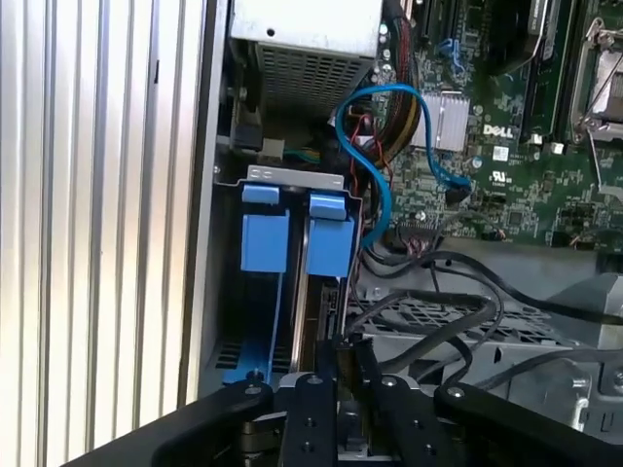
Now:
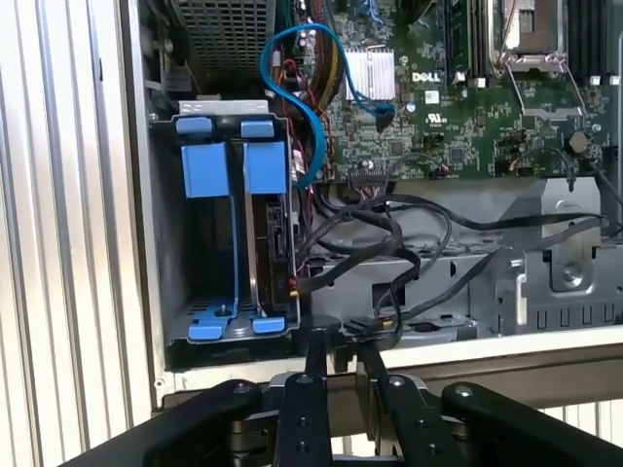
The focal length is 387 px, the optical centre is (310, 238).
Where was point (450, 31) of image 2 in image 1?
[534, 86]
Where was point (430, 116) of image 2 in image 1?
[495, 174]
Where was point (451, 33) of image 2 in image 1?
[535, 88]
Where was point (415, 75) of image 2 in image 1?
[487, 127]
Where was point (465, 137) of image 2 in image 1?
[528, 201]
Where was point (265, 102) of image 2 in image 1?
[340, 176]
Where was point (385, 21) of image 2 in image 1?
[466, 66]
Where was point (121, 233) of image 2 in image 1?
[153, 248]
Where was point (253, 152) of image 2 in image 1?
[319, 229]
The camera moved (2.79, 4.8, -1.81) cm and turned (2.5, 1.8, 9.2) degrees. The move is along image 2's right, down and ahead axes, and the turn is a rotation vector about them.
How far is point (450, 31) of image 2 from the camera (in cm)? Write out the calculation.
Same point in image 1: (534, 86)
Lens distortion: small
Without the rotation = (534, 86) rotated by (-2.5, -1.8, -9.2) degrees = (490, 76)
Disparity in y = 76 − 31 = 45 px
Pixels from centre = 76 − 238 = -162 px
Depth = (focal length × move down − pixels from centre × move ahead) / disparity = (387 × 4.8 − (-162) × (-1.81)) / 45 = (1857.6 − 293.22) / 45 = 1564.38 / 45 = 34.8 cm
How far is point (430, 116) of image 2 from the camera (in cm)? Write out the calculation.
Same point in image 1: (495, 174)
Lens distortion: small
Without the rotation = (495, 174) rotated by (-2.5, -1.8, -9.2) degrees = (468, 165)
Disparity in y = 165 − 116 = 49 px
Pixels from centre = 165 − 238 = -73 px
Depth = (focal length × move down − pixels from centre × move ahead) / disparity = (387 × 4.8 − (-73) × (-1.81)) / 49 = (1857.6 − 132.13) / 49 = 1725.47 / 49 = 35.2 cm
